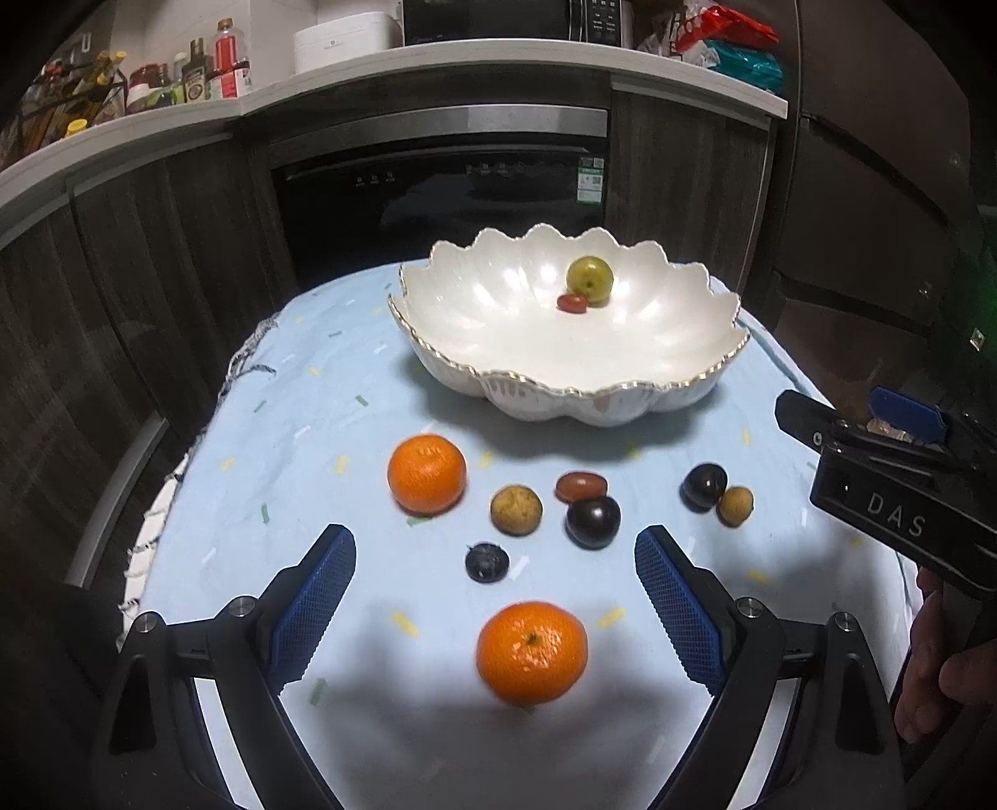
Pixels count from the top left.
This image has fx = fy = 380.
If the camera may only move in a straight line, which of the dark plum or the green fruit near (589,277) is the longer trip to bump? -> the green fruit
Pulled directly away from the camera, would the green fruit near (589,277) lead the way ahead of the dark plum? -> yes
